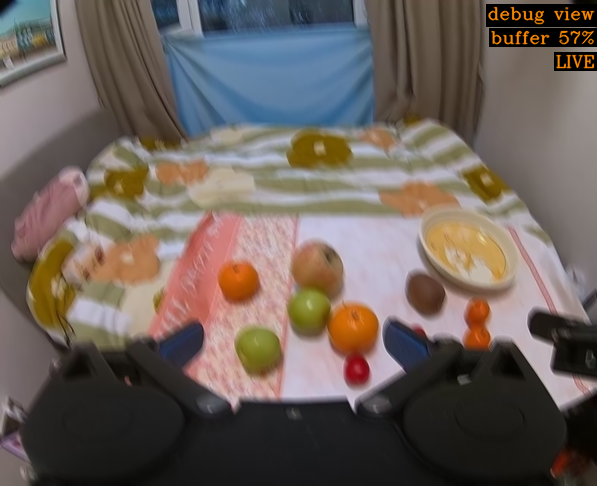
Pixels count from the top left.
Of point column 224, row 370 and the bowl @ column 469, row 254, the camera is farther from the bowl @ column 469, row 254.
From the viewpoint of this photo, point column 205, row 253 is 46 centimetres away.
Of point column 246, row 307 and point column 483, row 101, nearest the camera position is point column 246, row 307.
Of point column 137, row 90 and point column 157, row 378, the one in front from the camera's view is point column 157, row 378.
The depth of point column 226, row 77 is 131 centimetres.
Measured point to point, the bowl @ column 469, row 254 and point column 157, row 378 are 50 centimetres apart.
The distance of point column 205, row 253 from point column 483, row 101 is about 159 centimetres.
